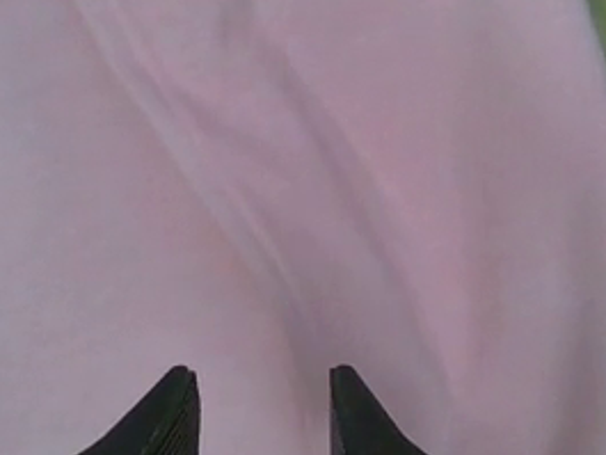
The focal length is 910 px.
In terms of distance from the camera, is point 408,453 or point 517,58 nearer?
point 408,453

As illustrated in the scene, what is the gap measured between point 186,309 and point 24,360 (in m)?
0.041

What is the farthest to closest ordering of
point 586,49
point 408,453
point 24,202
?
point 24,202, point 586,49, point 408,453

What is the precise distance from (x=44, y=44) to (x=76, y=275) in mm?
49

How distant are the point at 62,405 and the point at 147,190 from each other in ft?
0.183

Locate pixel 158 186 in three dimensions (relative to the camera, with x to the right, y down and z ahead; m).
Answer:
(-0.030, -0.009, 0.191)

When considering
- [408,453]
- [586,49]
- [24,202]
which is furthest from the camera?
[24,202]

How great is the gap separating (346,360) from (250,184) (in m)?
0.044

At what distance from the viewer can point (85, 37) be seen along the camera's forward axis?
184mm

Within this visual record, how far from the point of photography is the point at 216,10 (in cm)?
18.0

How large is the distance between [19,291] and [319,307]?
6.7cm

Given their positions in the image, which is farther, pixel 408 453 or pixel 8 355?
pixel 8 355

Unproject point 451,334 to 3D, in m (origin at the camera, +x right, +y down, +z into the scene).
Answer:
(0.032, 0.023, 0.192)

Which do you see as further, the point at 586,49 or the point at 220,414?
the point at 220,414

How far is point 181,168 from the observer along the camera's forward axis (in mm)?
189

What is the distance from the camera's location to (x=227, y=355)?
0.653ft

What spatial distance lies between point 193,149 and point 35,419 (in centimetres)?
7.5

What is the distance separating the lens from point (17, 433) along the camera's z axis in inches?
8.24

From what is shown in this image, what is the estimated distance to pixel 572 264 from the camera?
7.30 inches

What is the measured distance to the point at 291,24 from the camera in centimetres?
17.9

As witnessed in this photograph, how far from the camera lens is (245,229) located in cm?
19.1

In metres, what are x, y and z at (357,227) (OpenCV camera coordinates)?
(0.011, 0.000, 0.188)

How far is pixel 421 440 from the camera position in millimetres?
199
